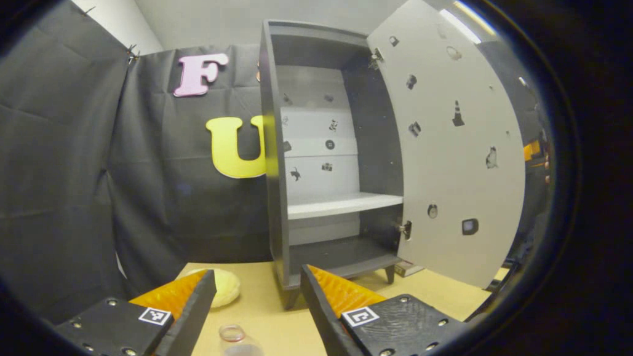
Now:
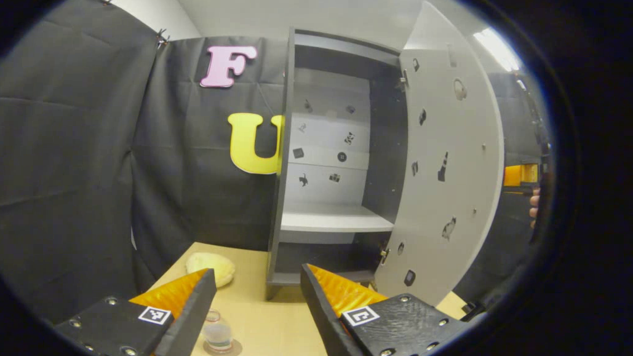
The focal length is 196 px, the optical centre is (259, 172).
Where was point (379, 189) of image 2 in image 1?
[375, 169]
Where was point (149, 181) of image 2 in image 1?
[129, 199]
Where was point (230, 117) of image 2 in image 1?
[208, 123]
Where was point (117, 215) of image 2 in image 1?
[99, 239]
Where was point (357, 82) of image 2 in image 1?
[330, 73]
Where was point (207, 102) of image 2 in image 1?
[182, 112]
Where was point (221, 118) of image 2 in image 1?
[199, 126]
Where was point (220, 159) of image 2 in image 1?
[202, 168]
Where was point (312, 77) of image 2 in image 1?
[286, 72]
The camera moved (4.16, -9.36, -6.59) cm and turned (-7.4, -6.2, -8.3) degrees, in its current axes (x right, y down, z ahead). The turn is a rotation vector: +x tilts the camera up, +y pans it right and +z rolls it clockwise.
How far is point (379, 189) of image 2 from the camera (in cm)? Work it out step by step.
Match in image 1: (375, 169)
Lens distortion: too large to triangulate
Depth ≈ 61.9 cm
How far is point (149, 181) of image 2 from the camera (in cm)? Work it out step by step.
Match in image 1: (129, 199)
Lens distortion: too large to triangulate
Depth ≈ 91.8 cm
